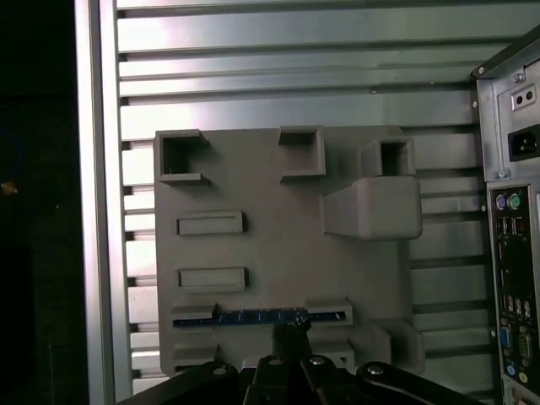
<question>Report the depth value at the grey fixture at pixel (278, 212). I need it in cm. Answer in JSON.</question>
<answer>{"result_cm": 28.6}</answer>
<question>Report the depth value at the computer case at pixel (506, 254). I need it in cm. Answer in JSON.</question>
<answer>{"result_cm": 26.8}</answer>
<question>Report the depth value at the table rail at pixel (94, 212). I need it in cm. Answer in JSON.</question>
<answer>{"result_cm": 29.0}</answer>
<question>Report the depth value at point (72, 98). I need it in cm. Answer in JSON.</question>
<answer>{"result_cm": 108.6}</answer>
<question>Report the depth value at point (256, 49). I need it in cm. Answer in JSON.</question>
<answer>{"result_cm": 29.8}</answer>
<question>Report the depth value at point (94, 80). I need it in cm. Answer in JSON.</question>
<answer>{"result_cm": 29.4}</answer>
